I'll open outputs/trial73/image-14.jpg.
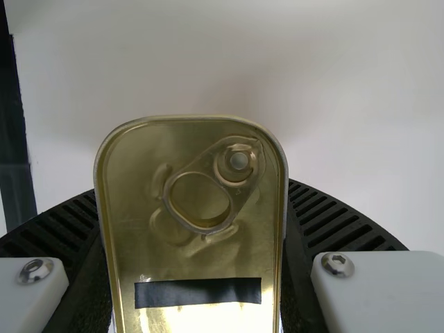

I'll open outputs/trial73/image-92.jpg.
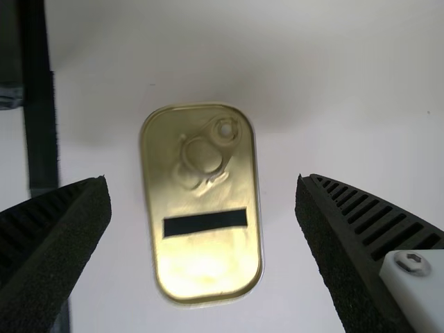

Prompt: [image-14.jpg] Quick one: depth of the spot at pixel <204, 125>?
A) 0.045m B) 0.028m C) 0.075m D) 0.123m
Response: C)

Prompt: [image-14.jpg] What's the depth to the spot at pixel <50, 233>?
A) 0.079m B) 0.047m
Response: A)

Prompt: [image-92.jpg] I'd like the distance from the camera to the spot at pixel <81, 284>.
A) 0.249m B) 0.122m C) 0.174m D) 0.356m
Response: C)

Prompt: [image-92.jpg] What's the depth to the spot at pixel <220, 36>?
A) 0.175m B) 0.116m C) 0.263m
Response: A)

